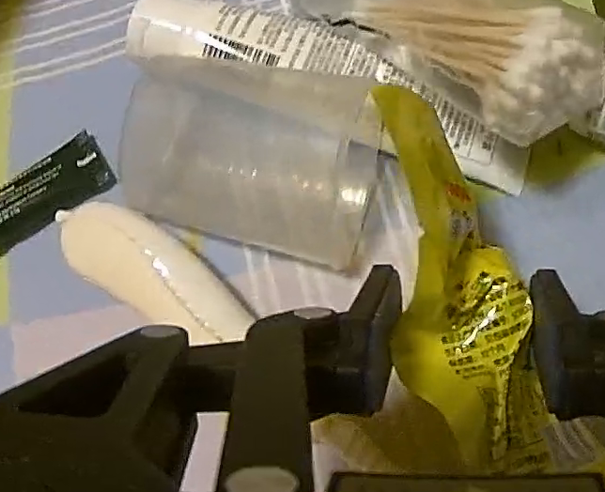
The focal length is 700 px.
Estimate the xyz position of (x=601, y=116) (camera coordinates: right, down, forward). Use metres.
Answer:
(0.090, -0.038, 0.194)

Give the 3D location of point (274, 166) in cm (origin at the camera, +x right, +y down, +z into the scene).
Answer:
(-0.8, -2.3, 20.5)

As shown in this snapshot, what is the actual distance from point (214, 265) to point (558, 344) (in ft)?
0.47

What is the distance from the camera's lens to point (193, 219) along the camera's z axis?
0.22m

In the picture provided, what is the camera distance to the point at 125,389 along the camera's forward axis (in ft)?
0.28

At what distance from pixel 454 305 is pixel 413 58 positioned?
0.09m

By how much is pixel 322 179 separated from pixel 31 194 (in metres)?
0.11

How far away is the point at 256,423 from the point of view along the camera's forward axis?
0.08m

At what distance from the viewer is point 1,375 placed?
0.733 feet

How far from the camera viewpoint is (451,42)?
19.7 centimetres

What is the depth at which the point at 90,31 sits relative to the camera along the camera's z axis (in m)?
0.27

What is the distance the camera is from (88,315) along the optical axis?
225 mm

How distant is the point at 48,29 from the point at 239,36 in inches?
4.18

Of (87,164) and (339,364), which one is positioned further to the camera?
(87,164)

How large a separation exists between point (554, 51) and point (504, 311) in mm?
81

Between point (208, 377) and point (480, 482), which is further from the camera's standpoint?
point (208, 377)

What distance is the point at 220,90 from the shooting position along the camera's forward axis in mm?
218

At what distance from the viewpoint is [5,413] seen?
0.08 metres

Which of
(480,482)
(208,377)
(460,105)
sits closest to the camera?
(480,482)

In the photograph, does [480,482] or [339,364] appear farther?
[339,364]

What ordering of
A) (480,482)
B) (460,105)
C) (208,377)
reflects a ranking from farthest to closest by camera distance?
(460,105) > (208,377) > (480,482)

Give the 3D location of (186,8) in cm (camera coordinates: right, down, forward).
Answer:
(-4.3, -8.0, 23.2)

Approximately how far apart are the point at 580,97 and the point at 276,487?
6.04 inches
